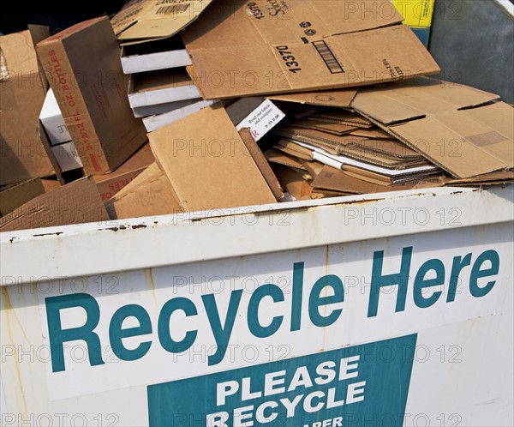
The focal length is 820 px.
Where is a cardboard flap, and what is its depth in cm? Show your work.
Location: (416, 99)
Edge pixels: (351, 105), (497, 96)
Apparent size = √((497 − 351)² + (105 − 96)²) = 146 px
True size ≈ 36.0 cm
Depth = focal length × true size ÷ apparent size = 820 × 36.0 ÷ 146 = 202.2 cm
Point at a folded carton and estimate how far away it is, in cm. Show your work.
Location: (92, 94)
Edge pixels: (73, 26), (114, 168)
Apparent size = √((114 − 73)² + (168 − 26)²) = 148 px
True size ≈ 37.4 cm
Depth = focal length × true size ÷ apparent size = 820 × 37.4 ÷ 148 = 207.2 cm
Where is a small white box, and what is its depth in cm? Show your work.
Location: (53, 120)
Edge pixels: (47, 92), (60, 143)
Apparent size = √((60 − 47)² + (143 − 92)²) = 53 px
True size ≈ 13.6 cm
Depth = focal length × true size ÷ apparent size = 820 × 13.6 ÷ 53 = 210.4 cm
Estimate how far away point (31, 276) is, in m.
1.548
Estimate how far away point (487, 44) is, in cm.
235.8
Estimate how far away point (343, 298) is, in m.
1.747
